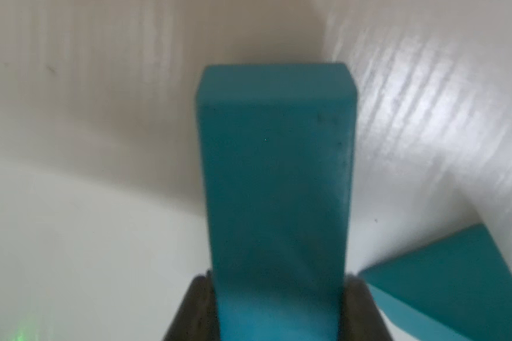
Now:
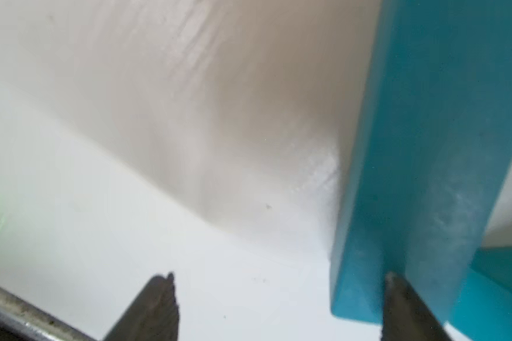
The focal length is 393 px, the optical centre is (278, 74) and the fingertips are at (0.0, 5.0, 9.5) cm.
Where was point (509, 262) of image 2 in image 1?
[397, 274]
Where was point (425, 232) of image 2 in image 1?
[295, 290]
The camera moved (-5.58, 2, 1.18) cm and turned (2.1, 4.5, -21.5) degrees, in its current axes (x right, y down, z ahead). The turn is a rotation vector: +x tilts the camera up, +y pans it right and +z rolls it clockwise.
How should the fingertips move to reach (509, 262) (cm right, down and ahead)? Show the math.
In image 1: (397, 274)
Lens distortion: small
Corrected for the turn = (397, 274) rotated by (-2.1, -4.5, 21.5) degrees = (283, 314)
Parallax in x = 283 - 509 = -226 px
Pixels from centre = 283 - 278 = 5 px
Depth = (focal length × move right - pixels from centre × move ahead) / parallax = (393 × (-5.58) - 5 × 1.18) / (-226) = (-2192.94 - 5.9) / (-226) = -2198.84 / (-226) = 9.7 cm
Right of the camera ≈ 5.7 cm
Down from the camera ≈ 4.4 cm
From the fingertips = (right, down, depth) - fingertips = (5.7, 4.4, 9.7) - (0.0, 5.0, 9.5) = (5.7, -0.6, 0.2) cm
Between the fingers? no
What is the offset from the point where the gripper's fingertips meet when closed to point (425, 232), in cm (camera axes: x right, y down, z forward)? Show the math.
In image 1: (295, 290)
Lens distortion: small
Corrected for the turn = (295, 290) rotated by (-2.1, -4.5, 21.5) degrees = (179, 296)
Parallax in x = 179 - 425 = -246 px
Pixels from centre = 179 - 278 = -99 px
Depth = (focal length × move right - pixels from centre × move ahead) / parallax = (393 × (-5.58) - (-99) × 1.18) / (-246) = (-2192.94 - (-116.82)) / (-246) = -2076.12 / (-246) = 8.4 cm
Right of the camera ≈ 3.2 cm
Down from the camera ≈ 3.2 cm
From the fingertips = (right, down, depth) - fingertips = (3.2, 3.2, 8.4) - (0.0, 5.0, 9.5) = (3.2, -1.8, -1.1) cm
Between the fingers? no
